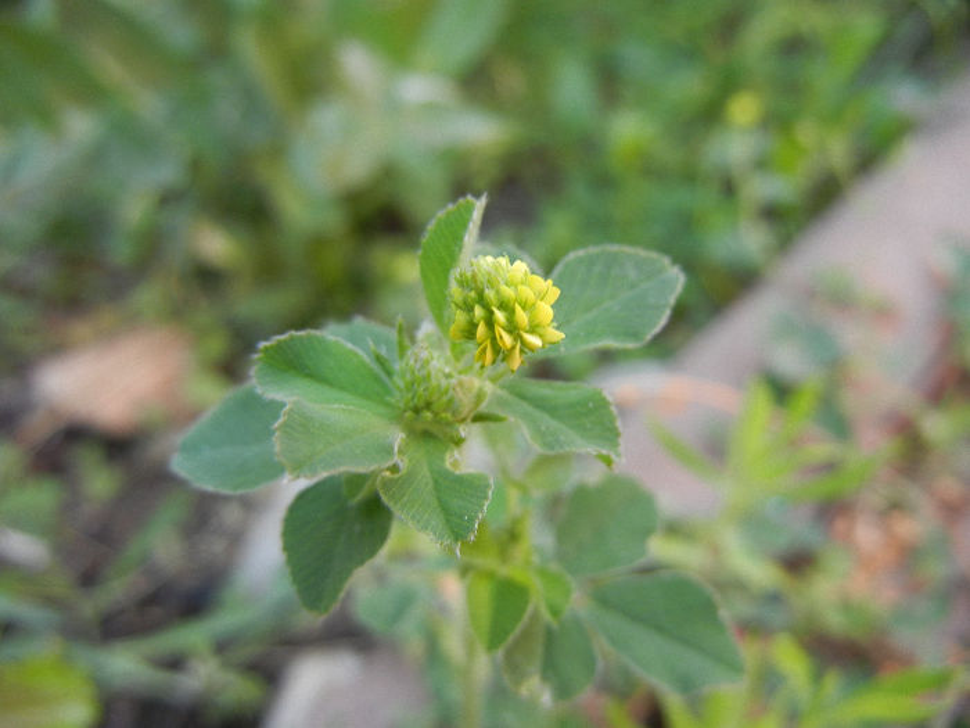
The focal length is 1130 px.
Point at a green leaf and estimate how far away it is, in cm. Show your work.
Position in the image: (667, 630)
Edges: (593, 590), (742, 674)
Apparent size = √((742 - 593)² + (674 - 590)²) = 171 px
Real size ≈ 1.7 cm
Distance from the camera = focal length · real size / apparent size = 1130 · 1.7 / 171 = 11.2 cm
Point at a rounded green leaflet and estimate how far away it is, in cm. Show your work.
Position in the image: (330, 540)
Edges: (304, 605), (342, 477)
Apparent size = √((342 - 304)² + (605 - 477)²) = 134 px
Real size ≈ 1.0 cm
Distance from the camera = focal length · real size / apparent size = 1130 · 1.0 / 134 = 8.4 cm
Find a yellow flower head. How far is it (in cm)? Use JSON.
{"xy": [503, 309], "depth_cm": 8.1}
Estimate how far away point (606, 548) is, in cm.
10.7
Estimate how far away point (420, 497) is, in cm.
8.3
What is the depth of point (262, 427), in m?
0.10
